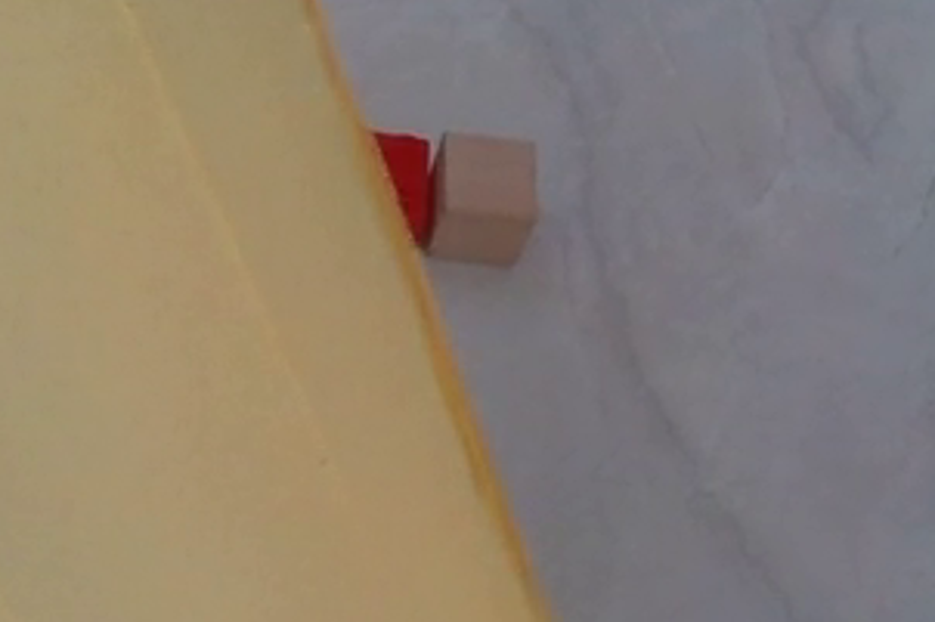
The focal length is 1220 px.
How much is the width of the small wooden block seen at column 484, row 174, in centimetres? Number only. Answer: 3.2
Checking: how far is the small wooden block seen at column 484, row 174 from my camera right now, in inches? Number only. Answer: 15.0
